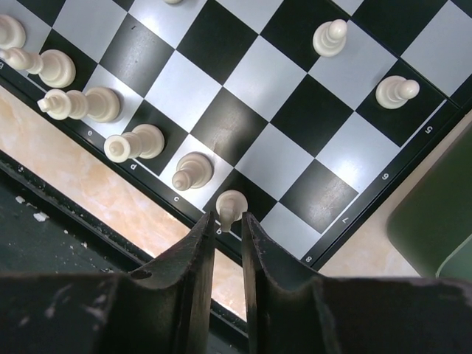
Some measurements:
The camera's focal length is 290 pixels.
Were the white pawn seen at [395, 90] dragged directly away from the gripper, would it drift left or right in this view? right
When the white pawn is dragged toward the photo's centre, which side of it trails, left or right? right
